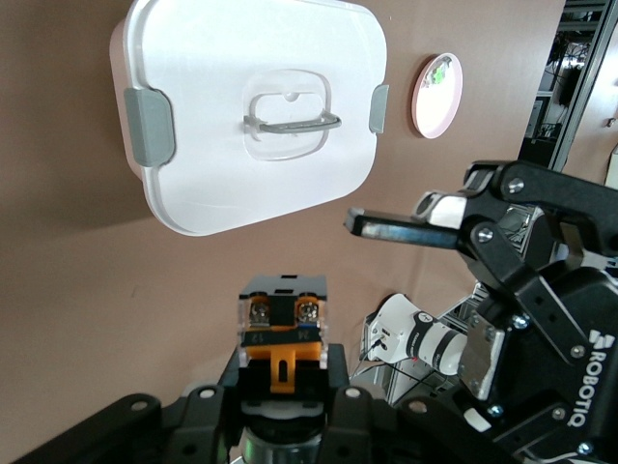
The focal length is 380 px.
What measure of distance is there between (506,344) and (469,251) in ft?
0.123

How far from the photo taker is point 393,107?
0.778m

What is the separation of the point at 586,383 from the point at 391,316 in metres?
0.910

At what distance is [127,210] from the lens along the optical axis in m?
0.487

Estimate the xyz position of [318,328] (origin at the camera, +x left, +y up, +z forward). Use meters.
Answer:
(-0.002, -0.032, 0.132)

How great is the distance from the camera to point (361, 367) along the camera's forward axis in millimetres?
1123

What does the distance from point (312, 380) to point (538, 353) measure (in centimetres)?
8.7

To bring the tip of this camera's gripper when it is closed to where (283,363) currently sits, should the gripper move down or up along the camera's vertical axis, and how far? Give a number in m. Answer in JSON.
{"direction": "up", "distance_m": 0.018}

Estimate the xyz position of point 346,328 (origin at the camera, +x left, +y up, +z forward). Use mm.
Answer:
(-89, -239, 973)

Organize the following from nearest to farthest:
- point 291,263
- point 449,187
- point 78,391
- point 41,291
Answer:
point 41,291
point 78,391
point 291,263
point 449,187

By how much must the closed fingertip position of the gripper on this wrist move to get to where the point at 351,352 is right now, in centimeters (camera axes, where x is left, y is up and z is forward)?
(-11.9, -26.1, 87.5)

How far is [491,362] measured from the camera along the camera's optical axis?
0.469ft

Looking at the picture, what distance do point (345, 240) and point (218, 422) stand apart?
0.740m

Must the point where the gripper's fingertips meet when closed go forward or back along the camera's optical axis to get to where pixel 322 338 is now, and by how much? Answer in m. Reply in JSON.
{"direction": "back", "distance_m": 0.033}

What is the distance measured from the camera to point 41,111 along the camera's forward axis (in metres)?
0.390

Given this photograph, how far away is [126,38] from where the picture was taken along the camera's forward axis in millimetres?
296

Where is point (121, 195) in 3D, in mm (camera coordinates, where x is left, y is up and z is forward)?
(244, 51, 475)

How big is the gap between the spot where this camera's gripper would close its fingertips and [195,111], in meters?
0.269

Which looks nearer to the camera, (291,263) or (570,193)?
(570,193)

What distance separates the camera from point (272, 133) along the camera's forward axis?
41.2 cm

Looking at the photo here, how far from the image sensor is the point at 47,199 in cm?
42.3

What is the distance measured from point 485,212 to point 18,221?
47.5cm

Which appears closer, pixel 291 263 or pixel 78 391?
pixel 78 391

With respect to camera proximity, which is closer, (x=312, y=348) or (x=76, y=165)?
(x=312, y=348)

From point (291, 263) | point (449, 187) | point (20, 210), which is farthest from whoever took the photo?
point (449, 187)

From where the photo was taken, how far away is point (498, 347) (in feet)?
0.467
